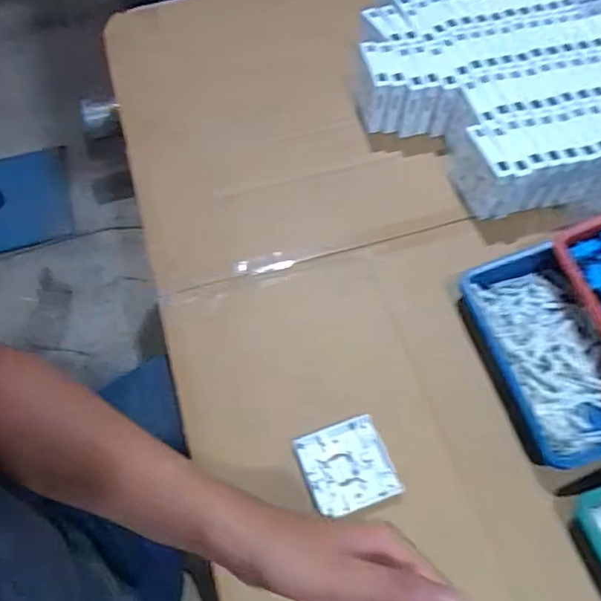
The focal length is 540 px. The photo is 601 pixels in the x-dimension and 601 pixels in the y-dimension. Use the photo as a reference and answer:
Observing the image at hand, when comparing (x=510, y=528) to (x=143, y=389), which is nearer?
(x=510, y=528)

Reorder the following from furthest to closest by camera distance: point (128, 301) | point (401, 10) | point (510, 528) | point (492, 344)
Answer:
point (128, 301)
point (401, 10)
point (492, 344)
point (510, 528)

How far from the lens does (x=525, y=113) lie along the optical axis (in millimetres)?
699

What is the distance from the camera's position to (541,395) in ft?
1.925

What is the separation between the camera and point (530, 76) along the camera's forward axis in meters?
0.735

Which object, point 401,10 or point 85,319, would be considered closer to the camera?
point 401,10

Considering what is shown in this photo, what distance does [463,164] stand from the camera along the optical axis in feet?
2.395

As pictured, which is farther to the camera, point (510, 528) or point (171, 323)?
point (171, 323)

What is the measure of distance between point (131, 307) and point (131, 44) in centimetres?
75.2

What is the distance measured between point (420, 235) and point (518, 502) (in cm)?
33.8

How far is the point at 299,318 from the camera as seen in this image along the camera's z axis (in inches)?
25.35

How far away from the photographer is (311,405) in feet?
1.970

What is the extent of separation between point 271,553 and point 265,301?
377mm

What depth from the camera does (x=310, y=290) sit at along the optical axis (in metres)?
0.664

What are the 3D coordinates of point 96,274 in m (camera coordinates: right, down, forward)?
(-0.582, -0.074, 1.512)

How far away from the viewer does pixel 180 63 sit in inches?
34.20

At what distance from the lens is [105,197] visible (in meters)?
1.655

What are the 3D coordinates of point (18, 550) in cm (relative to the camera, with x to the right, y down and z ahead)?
(-19.4, 17.2, 35.5)

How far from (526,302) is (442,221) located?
15.6 centimetres

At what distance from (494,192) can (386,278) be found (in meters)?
0.167

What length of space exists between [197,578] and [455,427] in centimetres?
30.6

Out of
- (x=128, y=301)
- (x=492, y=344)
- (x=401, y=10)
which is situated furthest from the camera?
(x=128, y=301)

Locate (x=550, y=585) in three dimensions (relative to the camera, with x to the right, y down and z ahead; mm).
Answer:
(241, 275, 522)
